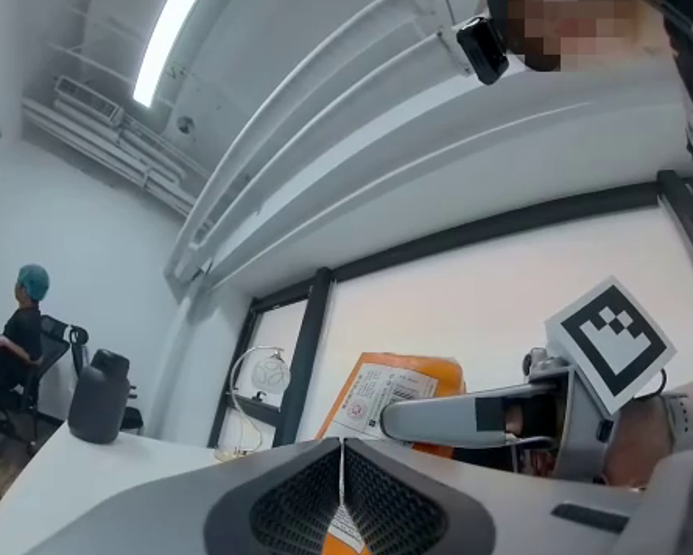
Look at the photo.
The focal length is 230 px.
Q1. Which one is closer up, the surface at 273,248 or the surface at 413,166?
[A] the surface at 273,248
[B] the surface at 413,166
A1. [B]

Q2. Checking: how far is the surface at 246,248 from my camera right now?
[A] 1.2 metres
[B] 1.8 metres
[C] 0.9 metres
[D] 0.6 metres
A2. [B]

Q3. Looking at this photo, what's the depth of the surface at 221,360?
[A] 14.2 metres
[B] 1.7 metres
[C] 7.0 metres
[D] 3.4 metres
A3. [B]

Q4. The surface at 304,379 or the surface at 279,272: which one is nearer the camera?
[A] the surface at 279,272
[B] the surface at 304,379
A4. [B]

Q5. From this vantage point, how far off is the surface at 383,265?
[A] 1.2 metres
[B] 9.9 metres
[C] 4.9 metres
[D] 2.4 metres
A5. [A]

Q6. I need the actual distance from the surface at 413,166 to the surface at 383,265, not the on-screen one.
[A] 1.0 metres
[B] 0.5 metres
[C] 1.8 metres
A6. [B]

